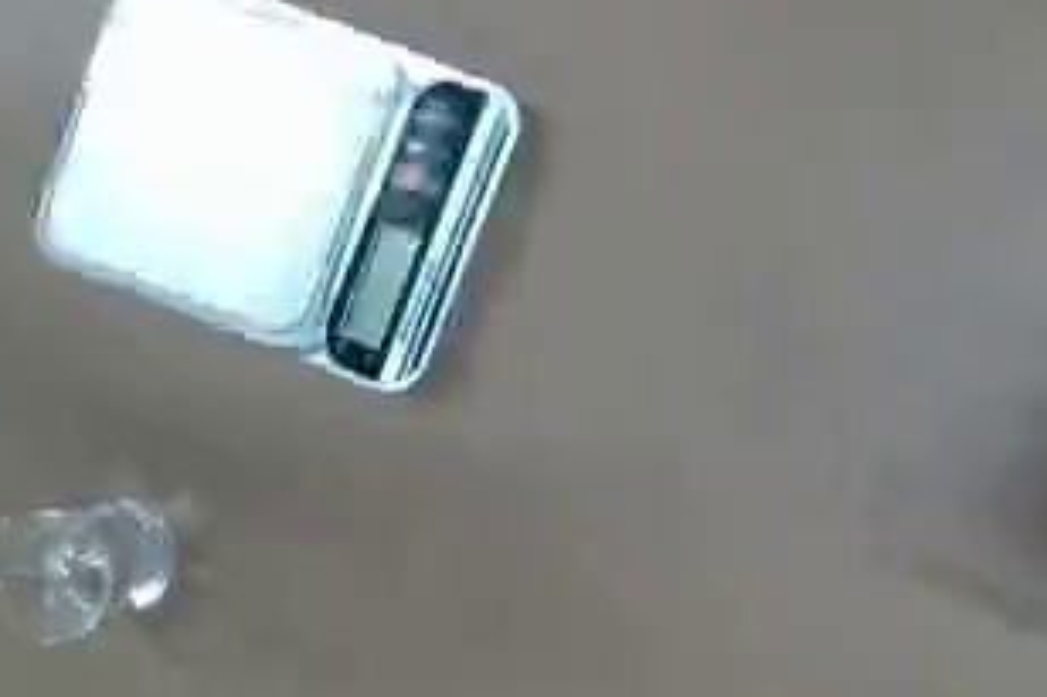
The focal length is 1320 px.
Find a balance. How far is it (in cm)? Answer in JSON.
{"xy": [280, 175], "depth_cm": 59.5}
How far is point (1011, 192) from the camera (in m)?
0.568
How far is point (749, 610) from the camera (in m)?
0.588
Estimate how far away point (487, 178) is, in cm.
59.3
